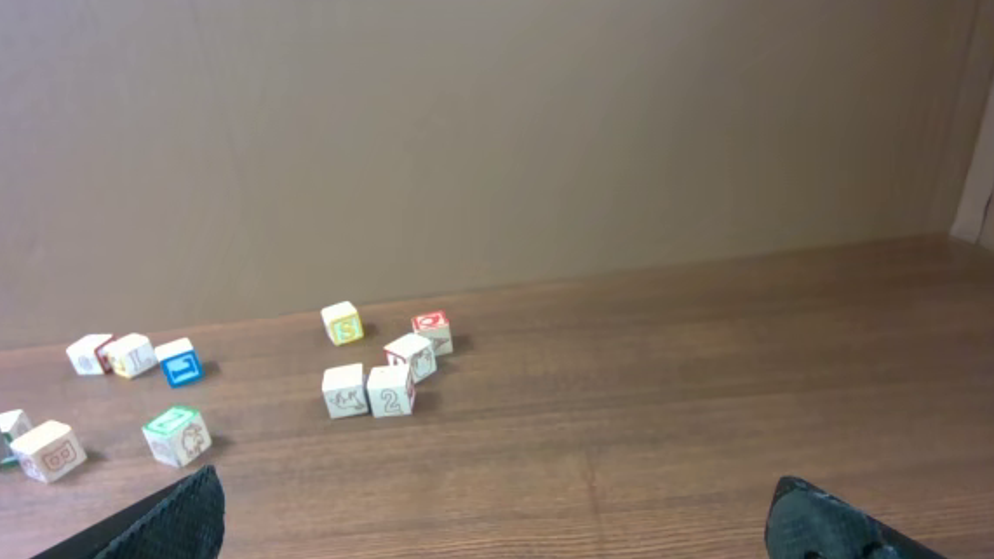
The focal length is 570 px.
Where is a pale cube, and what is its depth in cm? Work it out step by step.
Location: (390, 387)
Edges: (389, 367), (393, 415)
Apparent size = √((393 - 389)² + (415 - 367)²) = 48 px
Real size ≈ 3.8 cm
Depth = focal length × real size / apparent size = 570 × 3.8 / 48 = 45.1 cm
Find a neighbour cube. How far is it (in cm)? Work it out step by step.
Location: (178, 436)
Edges: (163, 414), (192, 458)
Apparent size = √((192 - 163)² + (458 - 414)²) = 53 px
Real size ≈ 3.9 cm
Depth = focal length × real size / apparent size = 570 × 3.9 / 53 = 41.9 cm
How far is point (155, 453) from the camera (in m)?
0.419
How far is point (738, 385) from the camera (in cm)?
43.1
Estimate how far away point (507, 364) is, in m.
0.495
